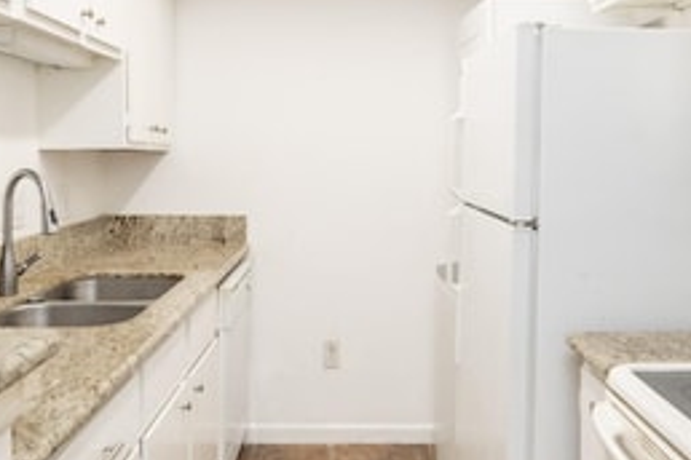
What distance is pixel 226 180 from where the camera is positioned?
3.25 m

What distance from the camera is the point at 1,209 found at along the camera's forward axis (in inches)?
84.9

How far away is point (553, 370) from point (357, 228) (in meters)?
1.62

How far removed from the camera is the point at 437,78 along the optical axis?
320cm

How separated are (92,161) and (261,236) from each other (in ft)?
2.80

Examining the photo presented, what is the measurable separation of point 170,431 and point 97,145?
3.81 ft

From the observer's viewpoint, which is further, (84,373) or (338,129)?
(338,129)

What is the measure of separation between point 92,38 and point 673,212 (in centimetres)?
178

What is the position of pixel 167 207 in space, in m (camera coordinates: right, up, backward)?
(-0.86, 0.13, -3.25)

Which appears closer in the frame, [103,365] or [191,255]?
[103,365]

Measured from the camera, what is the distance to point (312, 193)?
3270 millimetres

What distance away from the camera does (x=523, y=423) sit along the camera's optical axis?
1811 mm

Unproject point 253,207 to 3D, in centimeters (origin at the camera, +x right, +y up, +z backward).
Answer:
(-45, 13, -327)

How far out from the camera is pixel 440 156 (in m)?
3.24

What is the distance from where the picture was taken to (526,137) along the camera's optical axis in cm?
173

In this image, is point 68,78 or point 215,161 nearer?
point 68,78

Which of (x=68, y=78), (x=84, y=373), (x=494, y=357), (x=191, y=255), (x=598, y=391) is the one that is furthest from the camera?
(x=191, y=255)

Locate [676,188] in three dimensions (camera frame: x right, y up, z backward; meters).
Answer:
(0.83, 0.12, -1.74)

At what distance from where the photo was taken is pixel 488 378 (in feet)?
6.57

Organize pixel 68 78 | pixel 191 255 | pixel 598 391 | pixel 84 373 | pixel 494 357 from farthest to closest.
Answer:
1. pixel 191 255
2. pixel 68 78
3. pixel 494 357
4. pixel 598 391
5. pixel 84 373

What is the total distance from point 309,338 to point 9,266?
1594 millimetres

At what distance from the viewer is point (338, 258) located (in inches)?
130

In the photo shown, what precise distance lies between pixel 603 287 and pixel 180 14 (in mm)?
2342
